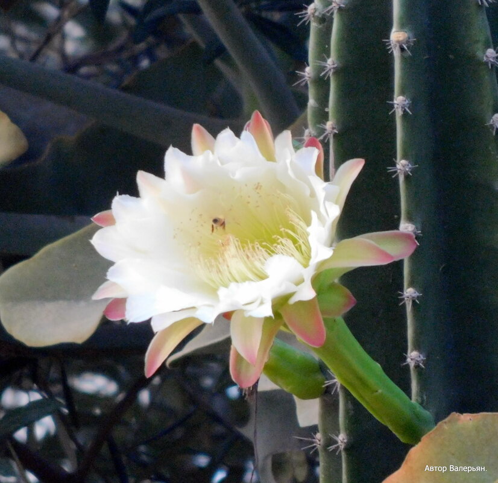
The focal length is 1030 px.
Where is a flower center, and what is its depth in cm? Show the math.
Pixel: (252, 242)
Edges: (196, 268), (302, 219)
Size in pixels = sqrt((302 - 196)^2 + (268 - 219)^2) = 117 px
True size: about 6.4 cm
Distance = focal length * true size / size in pixels = 1030 * 6.4 / 117 = 56.3 cm
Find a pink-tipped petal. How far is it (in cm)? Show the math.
Pixel: (255, 369)
Edges: (237, 383), (277, 321)
Size in pixels = sqrt((277 - 237)^2 + (383 - 321)^2) = 74 px
True size: about 3.7 cm
Distance = focal length * true size / size in pixels = 1030 * 3.7 / 74 = 51.5 cm
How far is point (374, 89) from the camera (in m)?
0.636
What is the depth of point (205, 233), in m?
0.559
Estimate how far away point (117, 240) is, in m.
0.542
